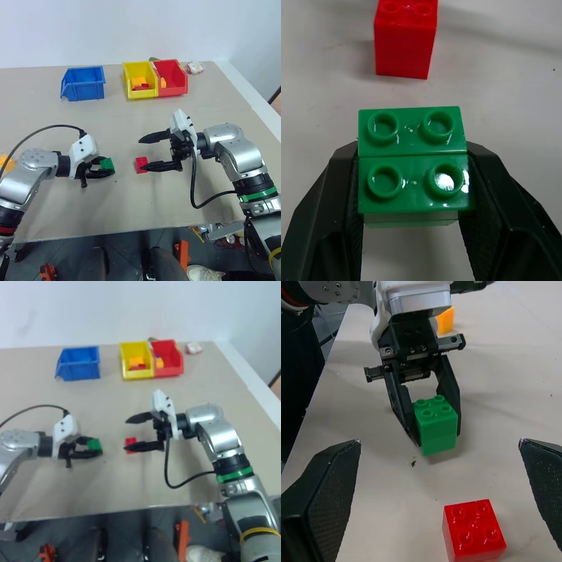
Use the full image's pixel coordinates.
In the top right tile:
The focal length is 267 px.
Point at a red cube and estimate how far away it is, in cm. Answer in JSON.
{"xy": [406, 31], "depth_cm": 12.0}
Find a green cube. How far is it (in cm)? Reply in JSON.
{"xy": [411, 167], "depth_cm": 7.6}
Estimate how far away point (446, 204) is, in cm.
7.2
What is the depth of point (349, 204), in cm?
6.3
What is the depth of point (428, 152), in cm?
7.8
